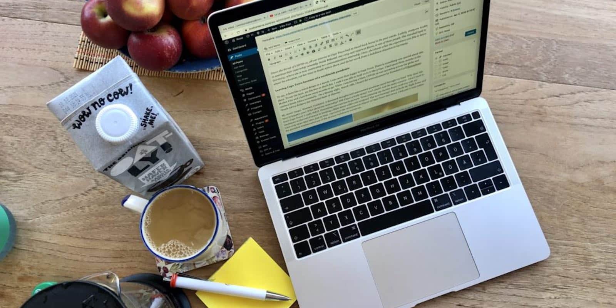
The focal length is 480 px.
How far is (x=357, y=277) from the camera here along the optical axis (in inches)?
26.6

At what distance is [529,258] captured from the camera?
2.25ft

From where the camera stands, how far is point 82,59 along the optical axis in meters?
0.77

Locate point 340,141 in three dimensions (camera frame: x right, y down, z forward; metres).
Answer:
(0.05, -0.02, 0.71)

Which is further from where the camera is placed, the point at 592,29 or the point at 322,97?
the point at 592,29

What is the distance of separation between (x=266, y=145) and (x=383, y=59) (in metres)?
0.20

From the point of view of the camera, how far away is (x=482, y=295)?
0.69 m

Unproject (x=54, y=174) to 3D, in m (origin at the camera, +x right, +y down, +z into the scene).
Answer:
(-0.39, 0.03, 0.74)

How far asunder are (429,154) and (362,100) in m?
0.13

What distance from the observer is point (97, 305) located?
496mm

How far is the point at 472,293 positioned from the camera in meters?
0.69

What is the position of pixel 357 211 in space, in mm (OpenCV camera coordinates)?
(71, 83, 690)

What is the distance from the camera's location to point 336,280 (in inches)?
26.6

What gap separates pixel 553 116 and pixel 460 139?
168mm

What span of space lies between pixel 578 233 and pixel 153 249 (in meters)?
0.60

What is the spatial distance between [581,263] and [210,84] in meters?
0.61

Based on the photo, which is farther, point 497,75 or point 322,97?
point 497,75

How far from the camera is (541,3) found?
783mm

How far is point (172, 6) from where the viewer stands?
2.16 ft

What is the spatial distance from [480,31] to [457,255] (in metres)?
0.31
